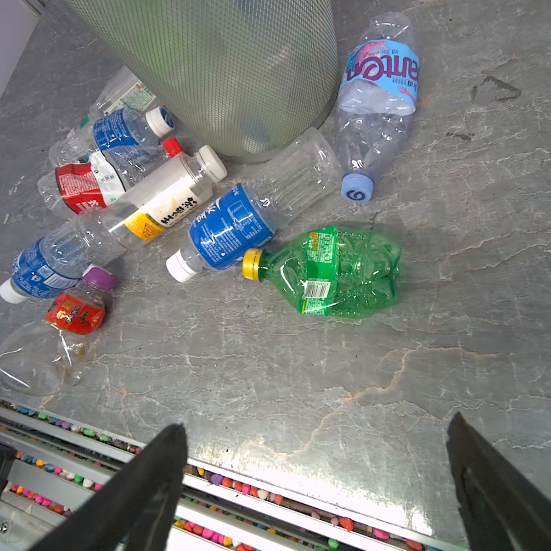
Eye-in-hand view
Operator: Direction in the image for moving the round pale-green bagged bin located at [237, 64] to the green bottle? Answer up or down.
Robot: down
Operator: The round pale-green bagged bin located at [237, 64] stays where it is. Does the green bottle need to be moved left or right to reach it?
Robot: left
Operator: Is the green bottle wider than what fits between fingers that open to 3.3 centimeters?
Robot: Yes
